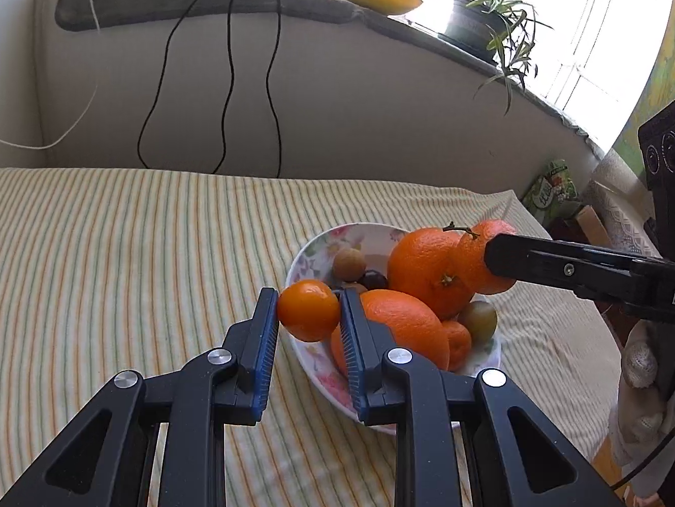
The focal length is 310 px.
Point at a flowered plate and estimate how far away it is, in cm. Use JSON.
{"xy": [315, 256], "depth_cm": 22.6}
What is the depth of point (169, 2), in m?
0.29
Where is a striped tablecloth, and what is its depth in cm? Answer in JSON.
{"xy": [87, 274], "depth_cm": 18.3}
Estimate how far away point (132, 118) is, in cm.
37.1
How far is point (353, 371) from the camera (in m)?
0.08
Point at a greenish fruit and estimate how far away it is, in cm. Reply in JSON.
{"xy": [479, 319], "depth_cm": 19.9}
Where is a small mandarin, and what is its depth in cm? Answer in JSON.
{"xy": [308, 310], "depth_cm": 10.4}
